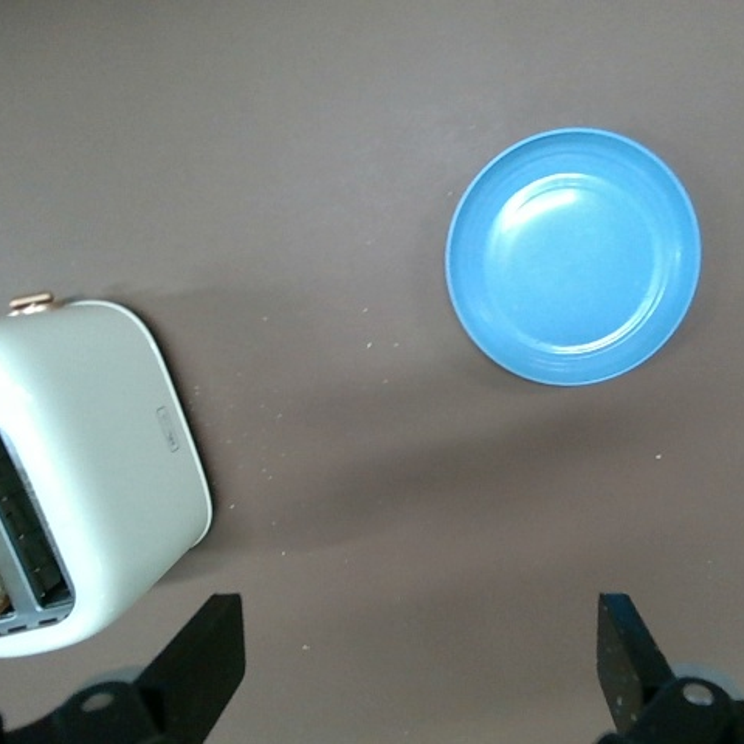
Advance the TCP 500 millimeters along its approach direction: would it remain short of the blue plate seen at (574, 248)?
no
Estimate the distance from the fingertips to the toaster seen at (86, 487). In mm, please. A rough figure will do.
approx. 323 millimeters
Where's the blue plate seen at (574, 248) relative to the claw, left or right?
right
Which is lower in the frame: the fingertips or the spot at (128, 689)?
the spot at (128, 689)
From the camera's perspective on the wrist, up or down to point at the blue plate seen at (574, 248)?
up
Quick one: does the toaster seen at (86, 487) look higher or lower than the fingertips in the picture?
higher
